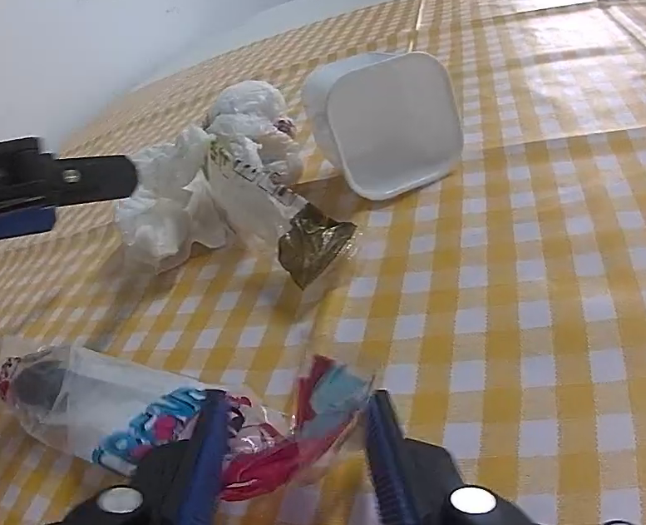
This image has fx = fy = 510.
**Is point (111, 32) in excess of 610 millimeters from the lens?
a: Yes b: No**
a: Yes

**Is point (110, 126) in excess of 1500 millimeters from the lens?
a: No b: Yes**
a: No

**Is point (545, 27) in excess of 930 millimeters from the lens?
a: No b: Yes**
a: No

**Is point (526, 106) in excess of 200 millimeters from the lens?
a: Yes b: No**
a: Yes

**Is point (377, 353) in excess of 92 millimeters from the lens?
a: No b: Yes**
b: Yes

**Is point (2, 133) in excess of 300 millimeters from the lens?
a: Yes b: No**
a: Yes

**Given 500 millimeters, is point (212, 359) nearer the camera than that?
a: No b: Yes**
b: Yes

